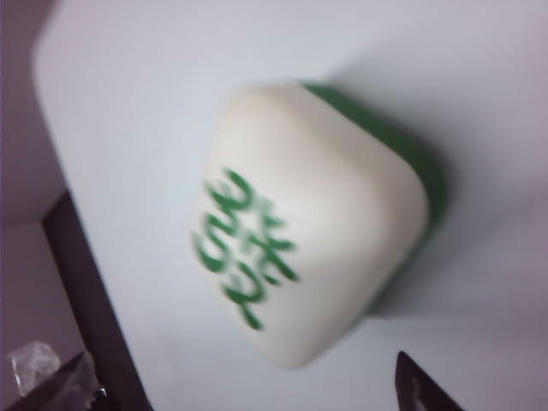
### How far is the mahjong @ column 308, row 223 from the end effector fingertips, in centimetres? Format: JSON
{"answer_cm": 4.3}

